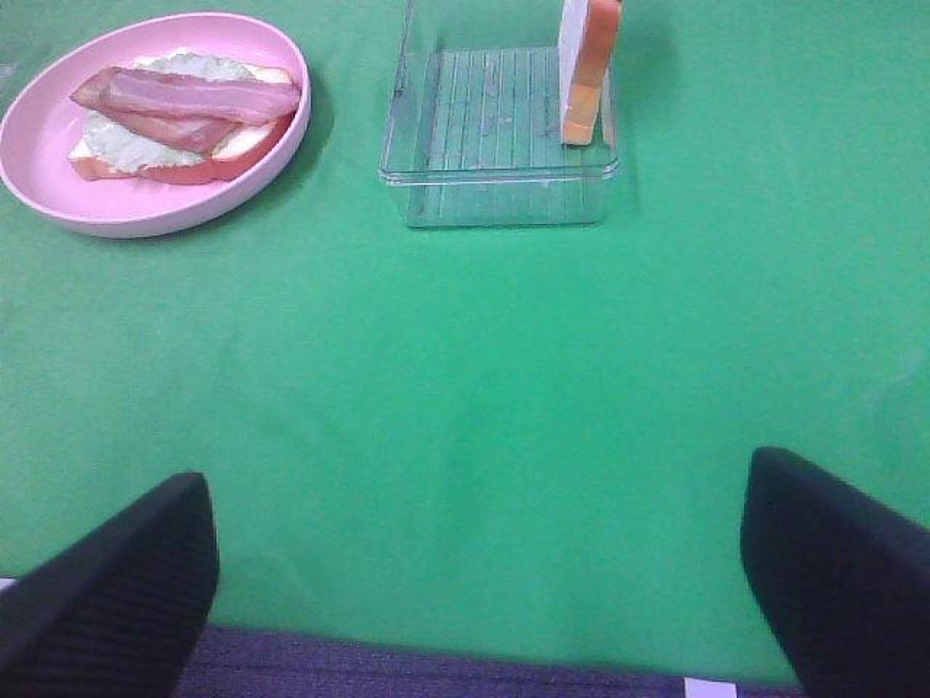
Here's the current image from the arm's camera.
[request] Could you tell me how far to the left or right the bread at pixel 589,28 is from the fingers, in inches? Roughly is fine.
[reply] 3 inches right.
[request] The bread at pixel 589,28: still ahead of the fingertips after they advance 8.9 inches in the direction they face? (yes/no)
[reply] Yes.
